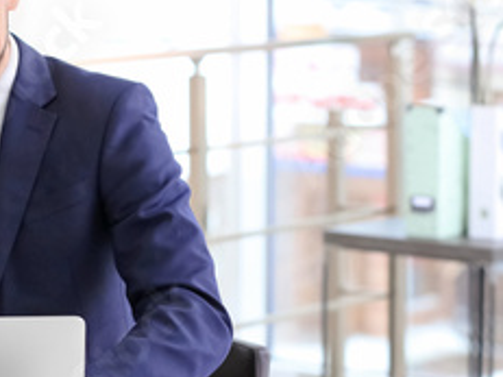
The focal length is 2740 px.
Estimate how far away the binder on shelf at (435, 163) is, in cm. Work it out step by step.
Edges: (435, 105), (433, 237)
True span ≈ 26.7 cm
Span in the image = sqrt((435 - 433)^2 + (237 - 105)^2) = 132 px
Distance from the camera = focal length * true span / span in the image = 2740 * 26.7 / 132 = 554.2 cm
